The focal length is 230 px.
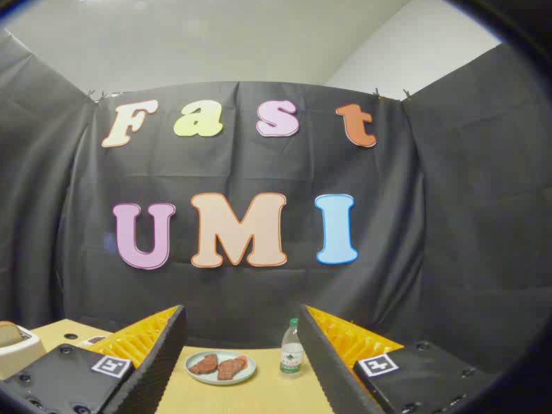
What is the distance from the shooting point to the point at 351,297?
0.813 meters

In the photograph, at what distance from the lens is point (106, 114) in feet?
3.133

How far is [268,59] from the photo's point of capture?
6.166 feet

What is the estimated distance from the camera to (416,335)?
2.511 ft

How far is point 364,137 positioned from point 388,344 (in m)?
1.154

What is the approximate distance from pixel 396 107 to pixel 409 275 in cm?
106.2

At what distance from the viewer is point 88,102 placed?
0.894m

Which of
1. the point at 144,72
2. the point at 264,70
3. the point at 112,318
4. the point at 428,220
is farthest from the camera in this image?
the point at 264,70

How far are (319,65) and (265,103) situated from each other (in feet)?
5.235

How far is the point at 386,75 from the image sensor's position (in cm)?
130.6

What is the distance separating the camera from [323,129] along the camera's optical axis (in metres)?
1.036

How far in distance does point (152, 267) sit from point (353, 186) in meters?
0.929

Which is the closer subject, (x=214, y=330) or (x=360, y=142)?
(x=214, y=330)

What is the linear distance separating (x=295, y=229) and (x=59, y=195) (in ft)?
3.673

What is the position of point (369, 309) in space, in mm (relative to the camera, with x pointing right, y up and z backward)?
(410, -479, -823)

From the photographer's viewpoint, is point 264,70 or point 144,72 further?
point 264,70

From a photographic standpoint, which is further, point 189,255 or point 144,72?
point 144,72

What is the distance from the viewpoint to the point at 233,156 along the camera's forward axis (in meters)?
0.948

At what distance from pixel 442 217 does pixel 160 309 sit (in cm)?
131.2

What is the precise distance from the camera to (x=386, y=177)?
3.267ft

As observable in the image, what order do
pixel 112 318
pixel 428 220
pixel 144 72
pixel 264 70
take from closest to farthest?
pixel 112 318 < pixel 428 220 < pixel 144 72 < pixel 264 70

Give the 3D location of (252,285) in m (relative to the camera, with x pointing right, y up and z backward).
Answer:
(-0.086, -0.339, -0.821)

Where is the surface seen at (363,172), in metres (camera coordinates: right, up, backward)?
(0.404, 0.185, -0.995)
